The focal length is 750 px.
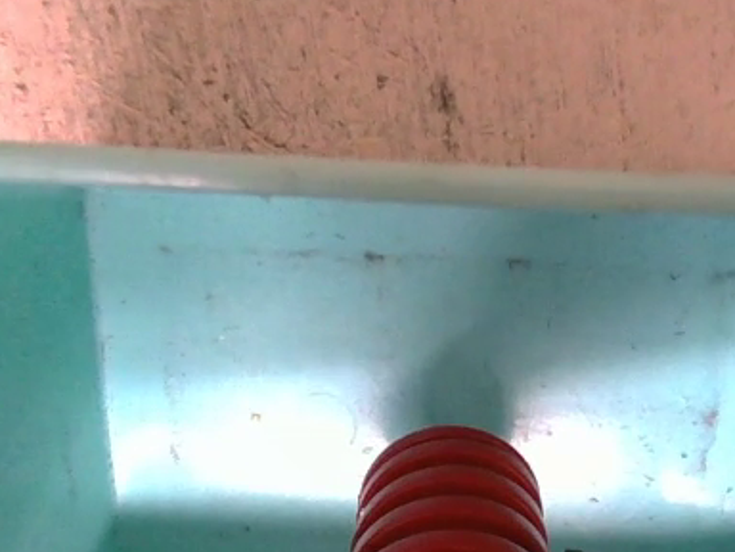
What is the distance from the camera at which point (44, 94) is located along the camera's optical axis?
0.425 feet

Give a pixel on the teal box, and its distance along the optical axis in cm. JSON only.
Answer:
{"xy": [452, 328], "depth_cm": 13.1}

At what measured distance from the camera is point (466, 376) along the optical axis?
0.132m

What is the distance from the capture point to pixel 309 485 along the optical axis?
0.139 metres

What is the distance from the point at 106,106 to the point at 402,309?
6.0 centimetres

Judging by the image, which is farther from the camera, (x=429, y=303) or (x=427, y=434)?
(x=429, y=303)

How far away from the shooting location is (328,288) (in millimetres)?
131

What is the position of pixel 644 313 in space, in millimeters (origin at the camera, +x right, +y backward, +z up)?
(49, -127, -7)

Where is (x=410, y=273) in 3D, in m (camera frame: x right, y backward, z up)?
(0.008, -0.130, 0.000)

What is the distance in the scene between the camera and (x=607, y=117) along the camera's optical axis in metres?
0.122

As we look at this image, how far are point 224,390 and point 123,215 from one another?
0.115 feet

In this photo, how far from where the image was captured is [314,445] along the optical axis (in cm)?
13.8

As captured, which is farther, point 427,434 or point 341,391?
point 341,391

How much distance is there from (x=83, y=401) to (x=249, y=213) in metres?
0.045

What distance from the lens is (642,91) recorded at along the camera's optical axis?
0.120 metres

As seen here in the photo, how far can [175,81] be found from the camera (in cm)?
12.7

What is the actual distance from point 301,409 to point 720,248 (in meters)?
0.079
